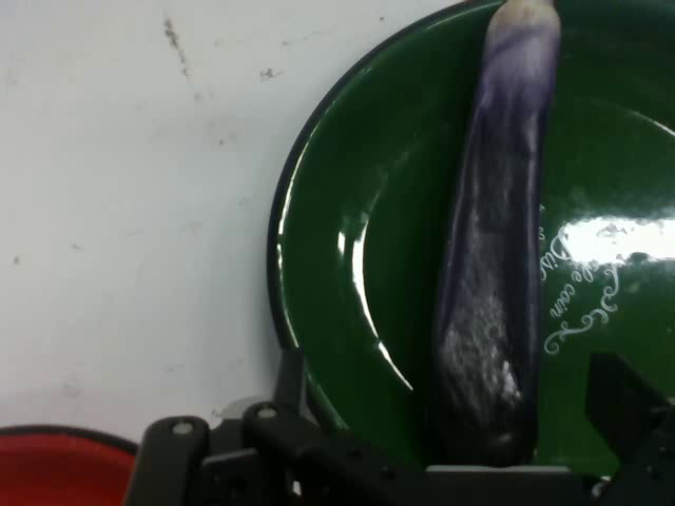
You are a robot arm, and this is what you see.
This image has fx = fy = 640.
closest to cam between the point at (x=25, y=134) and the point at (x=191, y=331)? The point at (x=191, y=331) is closest.
